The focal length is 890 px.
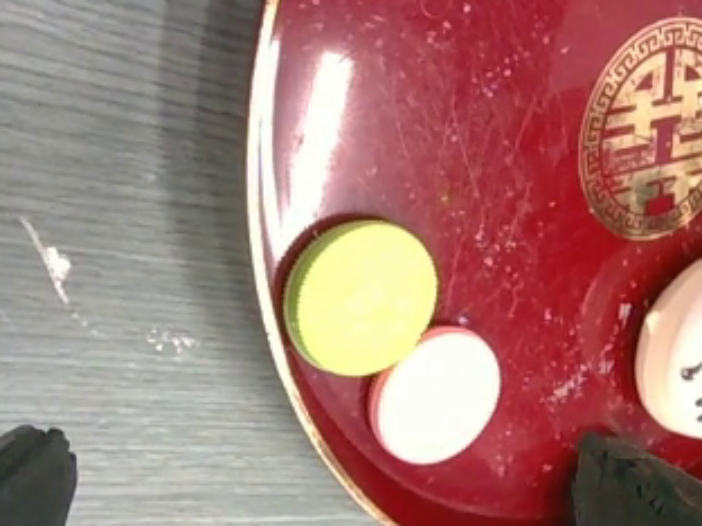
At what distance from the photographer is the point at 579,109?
269mm

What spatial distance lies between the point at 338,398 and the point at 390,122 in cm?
8.0

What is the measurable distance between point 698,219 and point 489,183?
9.1cm

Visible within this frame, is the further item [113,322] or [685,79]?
[685,79]

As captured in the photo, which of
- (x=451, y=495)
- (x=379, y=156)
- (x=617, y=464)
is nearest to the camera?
(x=617, y=464)

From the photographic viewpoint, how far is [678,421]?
0.976ft

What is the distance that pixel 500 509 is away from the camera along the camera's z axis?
0.301m

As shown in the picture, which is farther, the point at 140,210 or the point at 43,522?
the point at 140,210

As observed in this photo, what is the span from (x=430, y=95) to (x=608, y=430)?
0.148 meters

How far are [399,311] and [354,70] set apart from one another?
66 mm

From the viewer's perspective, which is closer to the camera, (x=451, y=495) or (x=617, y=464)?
(x=617, y=464)

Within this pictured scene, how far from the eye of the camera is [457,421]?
272 mm

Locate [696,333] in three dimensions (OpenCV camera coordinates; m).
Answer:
(0.111, 0.023, 0.285)

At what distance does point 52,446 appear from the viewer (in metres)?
0.139

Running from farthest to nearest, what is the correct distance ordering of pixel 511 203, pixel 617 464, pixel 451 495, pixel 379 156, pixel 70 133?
pixel 451 495, pixel 511 203, pixel 379 156, pixel 70 133, pixel 617 464

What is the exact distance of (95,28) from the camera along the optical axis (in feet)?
0.668

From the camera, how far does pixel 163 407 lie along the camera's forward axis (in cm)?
23.7

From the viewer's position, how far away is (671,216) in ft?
0.982

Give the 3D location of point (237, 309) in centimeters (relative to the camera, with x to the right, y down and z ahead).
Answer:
(-3.1, 1.3, 23.9)

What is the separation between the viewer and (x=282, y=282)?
235 mm

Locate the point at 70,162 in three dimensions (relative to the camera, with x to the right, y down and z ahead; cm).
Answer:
(-6.6, -2.3, 20.9)

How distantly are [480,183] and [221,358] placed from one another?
90 mm

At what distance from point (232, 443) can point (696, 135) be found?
0.179 meters
